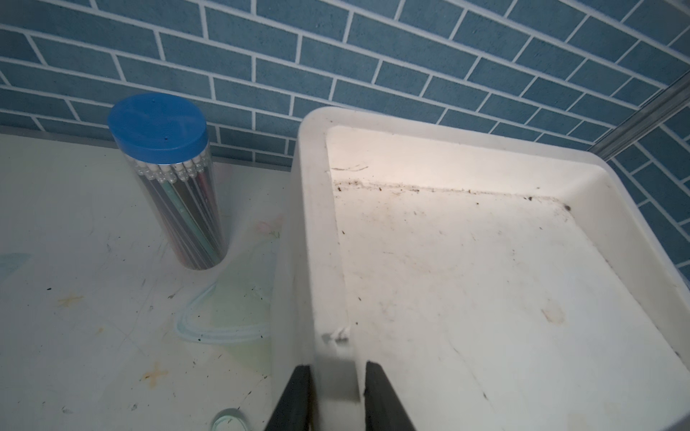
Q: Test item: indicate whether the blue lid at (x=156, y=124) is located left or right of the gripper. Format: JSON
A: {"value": "left"}
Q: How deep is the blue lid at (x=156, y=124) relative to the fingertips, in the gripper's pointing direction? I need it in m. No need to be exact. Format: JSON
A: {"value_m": 0.15}
